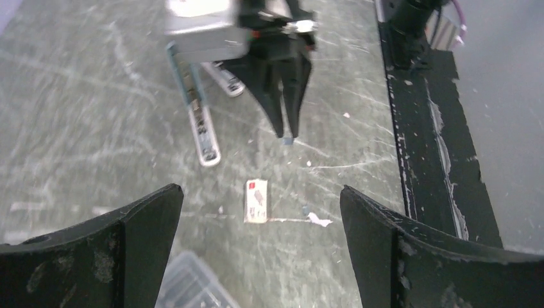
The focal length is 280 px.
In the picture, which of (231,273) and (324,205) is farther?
(324,205)

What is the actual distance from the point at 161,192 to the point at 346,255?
297mm

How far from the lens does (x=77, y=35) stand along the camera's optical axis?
511mm

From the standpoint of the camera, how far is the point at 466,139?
425mm

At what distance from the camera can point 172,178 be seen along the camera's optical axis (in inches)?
15.66

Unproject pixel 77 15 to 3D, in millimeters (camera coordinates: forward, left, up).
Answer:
(532, 376, 272)

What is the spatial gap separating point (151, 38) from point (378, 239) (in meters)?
0.546

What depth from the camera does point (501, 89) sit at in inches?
18.39

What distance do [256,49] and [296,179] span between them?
22.8cm

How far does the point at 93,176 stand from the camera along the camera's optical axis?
398 millimetres

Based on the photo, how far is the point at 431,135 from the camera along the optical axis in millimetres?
431

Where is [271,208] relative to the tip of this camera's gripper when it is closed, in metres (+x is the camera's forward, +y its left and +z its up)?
(0.233, -0.007, -0.056)

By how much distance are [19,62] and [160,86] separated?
0.854ft

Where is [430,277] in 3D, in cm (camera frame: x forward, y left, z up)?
(6.5, -3.8, -2.9)

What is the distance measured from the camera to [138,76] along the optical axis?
1.554 ft

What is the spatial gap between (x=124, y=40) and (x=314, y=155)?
0.407m

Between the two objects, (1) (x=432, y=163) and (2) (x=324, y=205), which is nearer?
(2) (x=324, y=205)

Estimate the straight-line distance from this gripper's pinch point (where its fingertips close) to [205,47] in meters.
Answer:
0.087

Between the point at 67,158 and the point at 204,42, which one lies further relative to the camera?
the point at 67,158

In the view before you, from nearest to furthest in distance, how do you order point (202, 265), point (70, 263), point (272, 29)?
1. point (70, 263)
2. point (272, 29)
3. point (202, 265)

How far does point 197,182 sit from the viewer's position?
396 mm

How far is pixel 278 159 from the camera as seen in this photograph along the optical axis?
1.353ft

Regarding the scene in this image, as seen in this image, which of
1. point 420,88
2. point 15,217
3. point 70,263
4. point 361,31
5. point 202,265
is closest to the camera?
point 70,263

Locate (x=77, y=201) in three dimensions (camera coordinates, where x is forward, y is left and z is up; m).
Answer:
(0.383, 0.271, -0.063)

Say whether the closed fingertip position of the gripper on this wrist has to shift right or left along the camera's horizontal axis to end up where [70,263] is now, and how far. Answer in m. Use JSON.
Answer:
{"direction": "left", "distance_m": 0.043}

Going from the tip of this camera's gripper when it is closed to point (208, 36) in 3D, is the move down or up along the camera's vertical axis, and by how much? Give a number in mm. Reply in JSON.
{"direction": "up", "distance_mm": 83}

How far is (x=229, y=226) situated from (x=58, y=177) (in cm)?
26.1
